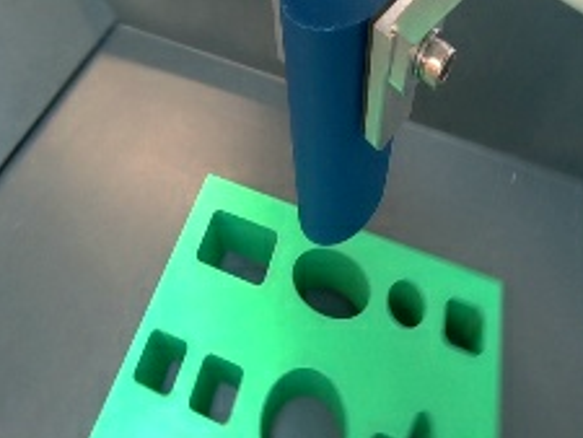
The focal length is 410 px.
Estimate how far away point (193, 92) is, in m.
0.431
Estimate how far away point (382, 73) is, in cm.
11.3
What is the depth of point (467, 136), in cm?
40.5
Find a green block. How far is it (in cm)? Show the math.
Pixel: (242, 307)
Endpoints: (136, 335), (498, 335)
Span in pixels = 498 - 136 = 362 px
Physical span: about 23.8 cm
Depth = focal length * physical span / span in pixels = 410 * 23.8 / 362 = 27.0 cm
